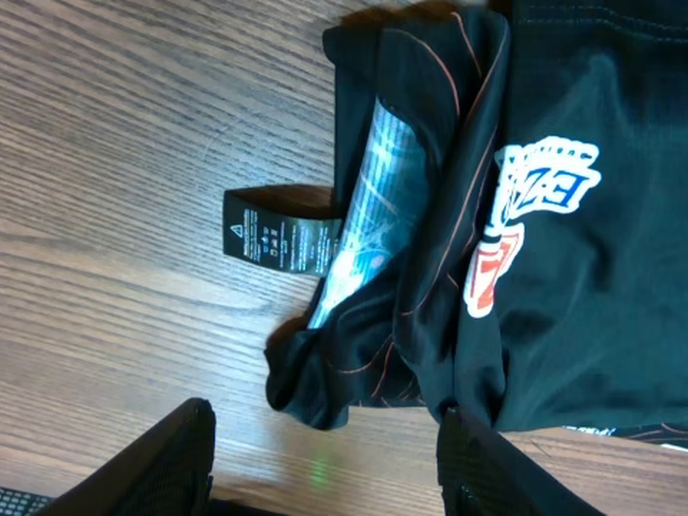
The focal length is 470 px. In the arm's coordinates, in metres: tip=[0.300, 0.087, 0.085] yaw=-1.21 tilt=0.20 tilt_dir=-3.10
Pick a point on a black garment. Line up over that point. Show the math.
Black garment: at (629, 336)
Going straight down, the gripper lands at: (344, 206)
Error right in the image ≈ 0.113 m
Error up in the image ≈ -0.047 m
Image right, in the arm's axes = (cos(yaw), sin(yaw)) = (cos(-1.21), sin(-1.21)) = (0.353, -0.936)
Image up, in the arm's axes = (-sin(yaw), cos(yaw)) = (0.936, 0.353)
Move = error right × image right + error up × image up = 0.113 × (0.353, -0.936) + (-0.047) × (0.936, 0.353) = (-0.004, -0.122) m
Target = tip + move = (0.300, 0.087) + (-0.004, -0.122) = (0.296, -0.035) m
Length of the move = √((-0.004)² + (-0.122)²) = 0.122 m
Lined up to begin with (within 0.02 m)? 0.122 ≥ 0.02, so no
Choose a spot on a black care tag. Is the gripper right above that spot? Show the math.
Black care tag: at (288, 244)
Going straight down, the gripper lands at: (344, 206)
Error right in the image ≈ -0.021 m
Error up in the image ≈ -0.019 m
Image right, in the arm's axes = (cos(yaw), sin(yaw)) = (cos(-1.21), sin(-1.21)) = (0.353, -0.936)
Image up, in the arm's axes = (-sin(yaw), cos(yaw)) = (0.936, 0.353)
Move = error right × image right + error up × image up = -0.021 × (0.353, -0.936) + (-0.019) × (0.936, 0.353) = (-0.025, 0.013) m
Target = tip + move = (0.300, 0.087) + (-0.025, 0.013) = (0.275, 0.100) m
Length of the move = √((-0.025)² + 0.013²) = 0.028 m
Lined up (within 0.02 m)? 0.028 ≥ 0.02, so no
